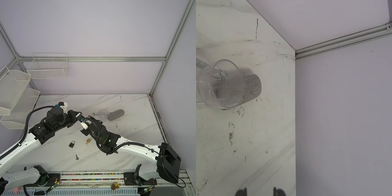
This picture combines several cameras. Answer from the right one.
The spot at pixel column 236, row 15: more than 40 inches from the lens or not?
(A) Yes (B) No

(B)

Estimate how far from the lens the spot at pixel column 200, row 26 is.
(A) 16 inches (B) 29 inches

(A)

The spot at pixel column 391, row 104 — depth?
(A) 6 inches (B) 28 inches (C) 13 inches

(B)

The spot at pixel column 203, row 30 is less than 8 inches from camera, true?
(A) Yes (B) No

(B)

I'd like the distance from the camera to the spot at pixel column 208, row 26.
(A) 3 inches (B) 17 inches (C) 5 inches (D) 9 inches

(B)

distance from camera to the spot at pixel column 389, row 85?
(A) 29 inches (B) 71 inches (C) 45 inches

(A)

